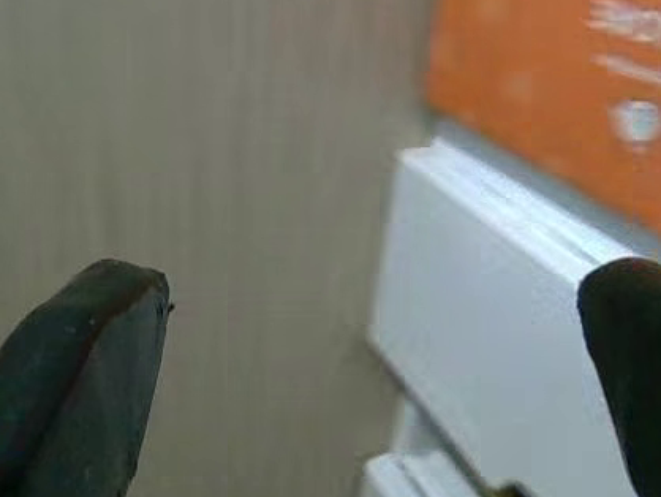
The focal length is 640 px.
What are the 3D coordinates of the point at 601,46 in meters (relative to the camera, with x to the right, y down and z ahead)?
(0.120, -0.089, 0.285)

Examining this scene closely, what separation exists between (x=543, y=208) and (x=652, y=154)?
7.1cm

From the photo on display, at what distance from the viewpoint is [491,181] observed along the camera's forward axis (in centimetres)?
36.4

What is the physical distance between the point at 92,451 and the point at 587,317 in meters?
0.075

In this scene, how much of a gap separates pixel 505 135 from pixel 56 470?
315mm

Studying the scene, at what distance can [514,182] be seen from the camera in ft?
1.167

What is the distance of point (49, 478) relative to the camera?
63mm

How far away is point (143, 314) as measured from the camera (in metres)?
0.088

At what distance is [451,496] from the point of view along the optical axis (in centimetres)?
46.4

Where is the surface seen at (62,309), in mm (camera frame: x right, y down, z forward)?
(-31, 7, 75)

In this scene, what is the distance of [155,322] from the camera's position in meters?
0.095

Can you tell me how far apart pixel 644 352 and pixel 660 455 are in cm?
1.3

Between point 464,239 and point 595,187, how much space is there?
85 mm

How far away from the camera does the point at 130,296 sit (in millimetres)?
83

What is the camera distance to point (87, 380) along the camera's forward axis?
70mm

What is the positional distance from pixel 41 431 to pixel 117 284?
0.027m

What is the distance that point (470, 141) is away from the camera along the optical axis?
381mm

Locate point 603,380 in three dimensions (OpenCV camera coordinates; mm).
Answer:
(42, 20, 99)
